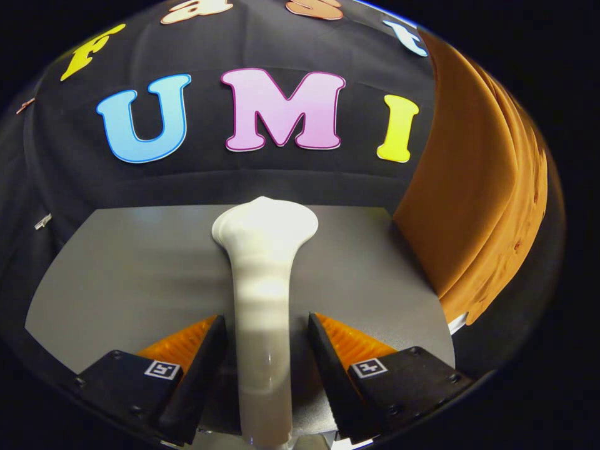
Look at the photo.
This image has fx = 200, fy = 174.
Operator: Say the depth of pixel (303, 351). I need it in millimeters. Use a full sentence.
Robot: Pixel (303, 351) is at a depth of 134 millimeters.
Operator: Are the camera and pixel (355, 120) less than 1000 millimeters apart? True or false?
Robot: true
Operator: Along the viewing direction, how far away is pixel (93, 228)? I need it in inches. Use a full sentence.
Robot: The range from the camera to pixel (93, 228) is 7.9 inches.
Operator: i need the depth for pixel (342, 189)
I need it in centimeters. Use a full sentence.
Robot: The range from the camera to pixel (342, 189) is 73.5 centimeters.
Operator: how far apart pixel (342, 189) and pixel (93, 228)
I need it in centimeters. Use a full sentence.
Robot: Pixel (342, 189) and pixel (93, 228) are 73.7 centimeters apart.
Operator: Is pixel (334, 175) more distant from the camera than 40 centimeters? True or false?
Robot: true
